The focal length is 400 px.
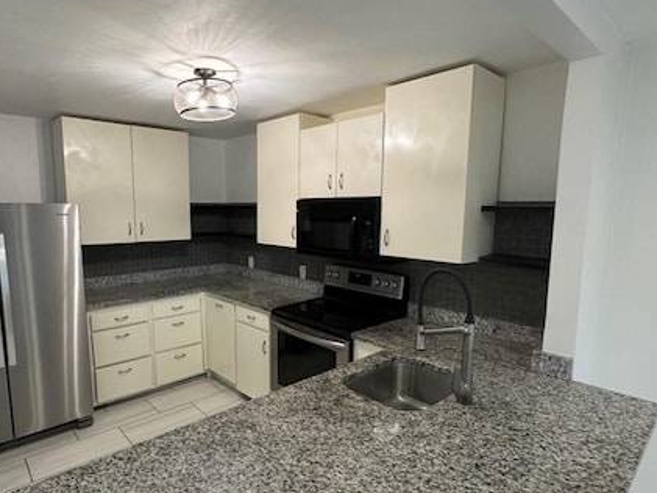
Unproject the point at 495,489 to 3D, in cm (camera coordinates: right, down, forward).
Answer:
(42, 63, 105)

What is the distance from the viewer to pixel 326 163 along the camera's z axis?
277cm

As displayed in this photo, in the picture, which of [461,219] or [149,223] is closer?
[461,219]

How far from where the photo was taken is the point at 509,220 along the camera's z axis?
2298mm

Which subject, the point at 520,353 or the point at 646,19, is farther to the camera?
the point at 520,353

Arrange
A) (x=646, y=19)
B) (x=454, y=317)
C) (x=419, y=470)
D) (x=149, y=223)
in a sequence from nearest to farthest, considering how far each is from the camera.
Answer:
(x=419, y=470) → (x=646, y=19) → (x=454, y=317) → (x=149, y=223)

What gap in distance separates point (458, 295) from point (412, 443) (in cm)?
143

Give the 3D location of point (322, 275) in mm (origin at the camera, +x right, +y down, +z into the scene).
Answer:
(-77, 255, 3357)

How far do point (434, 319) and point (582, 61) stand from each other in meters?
1.53

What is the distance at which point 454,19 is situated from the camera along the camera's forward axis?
162cm

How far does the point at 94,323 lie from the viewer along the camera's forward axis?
2.85 meters

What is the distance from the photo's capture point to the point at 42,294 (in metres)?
2.48

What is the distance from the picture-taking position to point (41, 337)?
2.49 m

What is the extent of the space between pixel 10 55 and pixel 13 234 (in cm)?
112

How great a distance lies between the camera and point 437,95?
7.08 feet

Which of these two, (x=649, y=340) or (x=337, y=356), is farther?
(x=337, y=356)

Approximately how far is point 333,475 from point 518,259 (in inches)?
61.3

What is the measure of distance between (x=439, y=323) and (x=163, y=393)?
7.89ft

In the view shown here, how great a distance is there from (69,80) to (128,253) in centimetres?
178

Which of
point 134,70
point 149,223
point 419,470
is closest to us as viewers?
point 419,470

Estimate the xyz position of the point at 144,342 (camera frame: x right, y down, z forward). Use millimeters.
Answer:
(-1547, 806, 3132)

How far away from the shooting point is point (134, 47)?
174cm

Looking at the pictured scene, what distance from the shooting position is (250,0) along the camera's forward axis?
1.41 meters
